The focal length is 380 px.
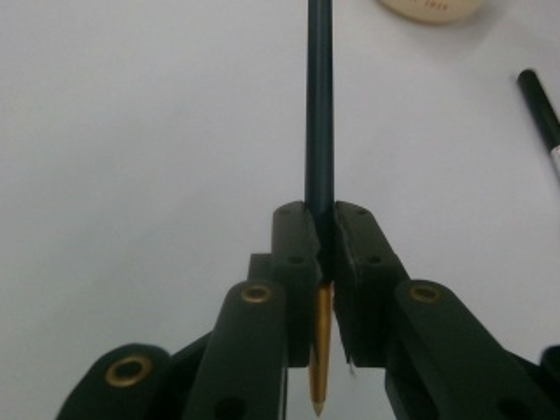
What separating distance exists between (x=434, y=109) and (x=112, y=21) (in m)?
0.232

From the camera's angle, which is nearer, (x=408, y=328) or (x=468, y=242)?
(x=408, y=328)

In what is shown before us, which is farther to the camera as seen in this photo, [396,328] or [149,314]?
[149,314]

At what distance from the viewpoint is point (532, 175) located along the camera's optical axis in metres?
0.238

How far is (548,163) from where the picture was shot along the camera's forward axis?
24.5 centimetres

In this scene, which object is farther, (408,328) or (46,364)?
(46,364)

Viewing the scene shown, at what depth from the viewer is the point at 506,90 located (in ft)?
0.905

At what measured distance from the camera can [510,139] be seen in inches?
9.92

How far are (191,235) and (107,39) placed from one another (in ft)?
0.523

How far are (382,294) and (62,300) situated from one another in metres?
0.155

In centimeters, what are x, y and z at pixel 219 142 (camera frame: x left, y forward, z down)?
(3.6, 22.4, -4.0)

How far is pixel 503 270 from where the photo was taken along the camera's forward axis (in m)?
0.203

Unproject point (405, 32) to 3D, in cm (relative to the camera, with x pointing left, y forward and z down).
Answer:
(-9.8, 29.6, -13.9)

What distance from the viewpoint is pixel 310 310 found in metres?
0.076

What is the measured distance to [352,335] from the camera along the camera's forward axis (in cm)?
7.8

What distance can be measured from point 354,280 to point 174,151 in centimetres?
16.7

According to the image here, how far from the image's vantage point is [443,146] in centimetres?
24.2
